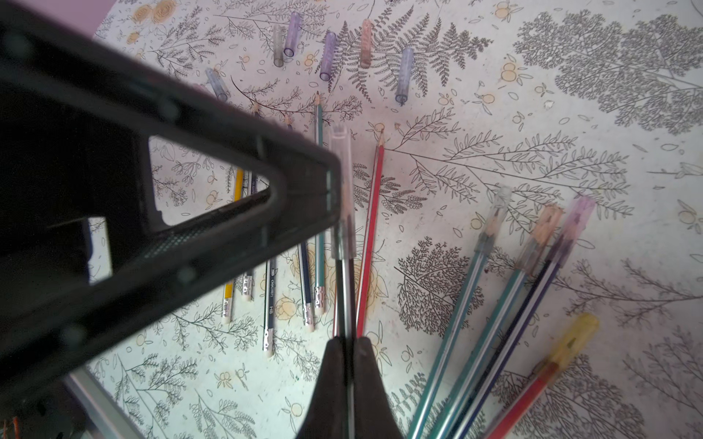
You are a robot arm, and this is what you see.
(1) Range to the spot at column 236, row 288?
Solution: 21.1 centimetres
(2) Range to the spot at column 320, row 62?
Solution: 25.0 centimetres
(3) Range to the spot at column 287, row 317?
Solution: 19.4 centimetres
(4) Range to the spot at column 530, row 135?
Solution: 18.4 centimetres
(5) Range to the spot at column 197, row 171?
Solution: 25.3 centimetres
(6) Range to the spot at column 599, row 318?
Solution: 14.9 centimetres
